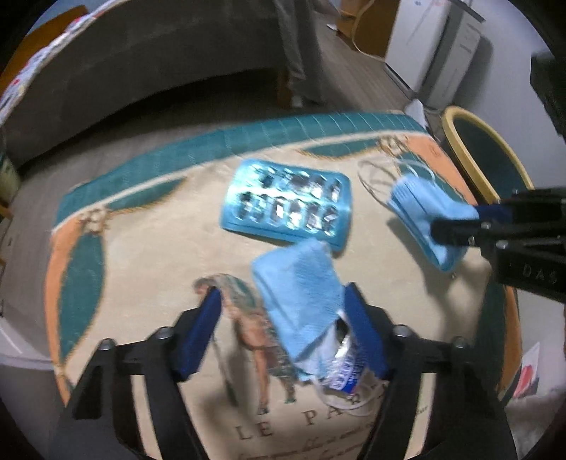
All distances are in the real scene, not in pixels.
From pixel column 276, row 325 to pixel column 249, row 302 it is 1 inch.
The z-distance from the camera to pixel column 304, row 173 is 7 inches.
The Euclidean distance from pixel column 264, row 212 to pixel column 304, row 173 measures 2 inches.
